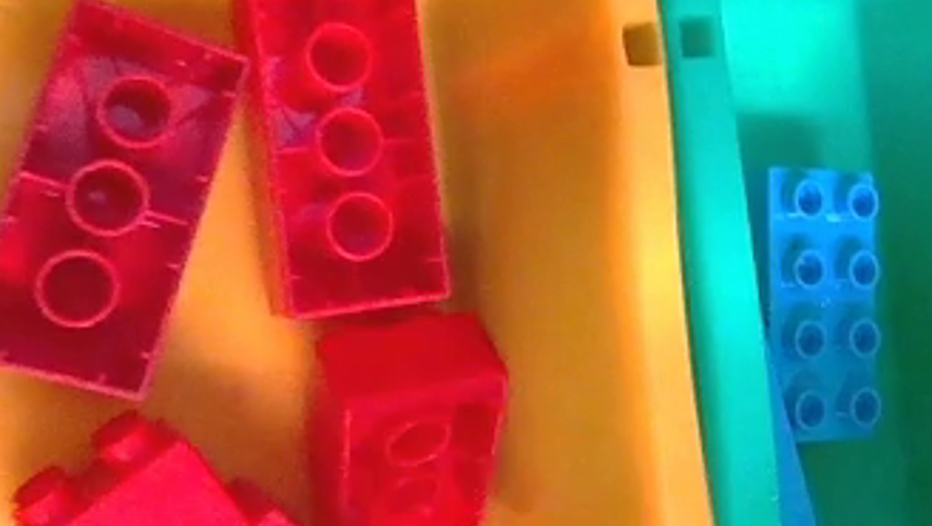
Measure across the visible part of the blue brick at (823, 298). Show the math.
True size: about 6.3 cm
Edges: (822, 168), (826, 438)
Size in pixels = sqrt((826 - 822)^2 + (438 - 168)^2) = 270 px
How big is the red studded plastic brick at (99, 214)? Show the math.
True size: about 6.2 cm
Edges: (47, 373), (163, 25)
Size in pixels = sqrt((163 - 47)^2 + (373 - 25)^2) = 367 px
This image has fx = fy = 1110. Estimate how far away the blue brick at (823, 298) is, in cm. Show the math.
Depth = focal length * true size / size in pixels = 1110 * 6.3 / 270 = 25.9 cm
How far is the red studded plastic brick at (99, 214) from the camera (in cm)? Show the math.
Depth = focal length * true size / size in pixels = 1110 * 6.2 / 367 = 18.8 cm
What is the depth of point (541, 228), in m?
0.20
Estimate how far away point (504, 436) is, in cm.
22.3
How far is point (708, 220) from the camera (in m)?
0.18
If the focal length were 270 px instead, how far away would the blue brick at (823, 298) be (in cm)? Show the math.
Depth = focal length * true size / size in pixels = 270 * 6.3 / 270 = 6.3 cm
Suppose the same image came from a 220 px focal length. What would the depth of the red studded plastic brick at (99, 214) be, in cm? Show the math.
Depth = focal length * true size / size in pixels = 220 * 6.2 / 367 = 3.7 cm
